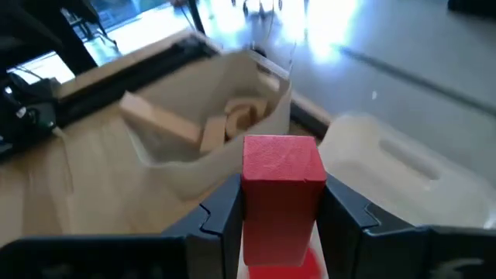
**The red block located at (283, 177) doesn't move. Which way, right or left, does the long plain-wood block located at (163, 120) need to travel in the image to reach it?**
right

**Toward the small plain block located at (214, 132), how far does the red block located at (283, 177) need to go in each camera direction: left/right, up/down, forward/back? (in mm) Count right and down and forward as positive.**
[-64, -24, 264]

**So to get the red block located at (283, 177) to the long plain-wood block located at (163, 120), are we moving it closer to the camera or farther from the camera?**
farther

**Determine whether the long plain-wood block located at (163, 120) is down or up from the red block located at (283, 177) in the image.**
up

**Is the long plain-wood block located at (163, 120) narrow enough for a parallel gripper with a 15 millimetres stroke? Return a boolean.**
False

